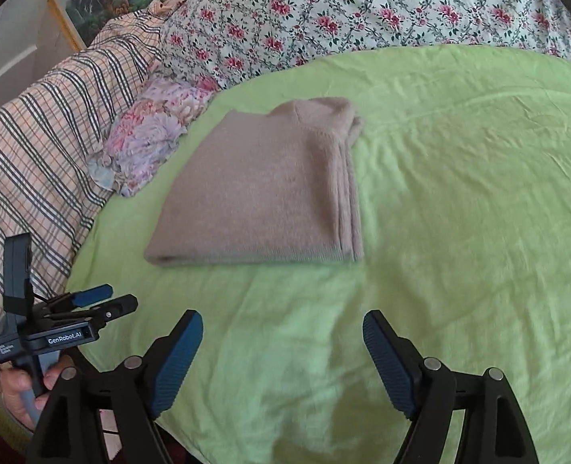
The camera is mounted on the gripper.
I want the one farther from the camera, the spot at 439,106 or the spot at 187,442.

The spot at 439,106.

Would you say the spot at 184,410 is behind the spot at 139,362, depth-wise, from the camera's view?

Yes.

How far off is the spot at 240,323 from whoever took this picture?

Around 0.184 m.

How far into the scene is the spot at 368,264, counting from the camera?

Around 0.184 m.

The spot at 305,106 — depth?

Around 0.319 m.

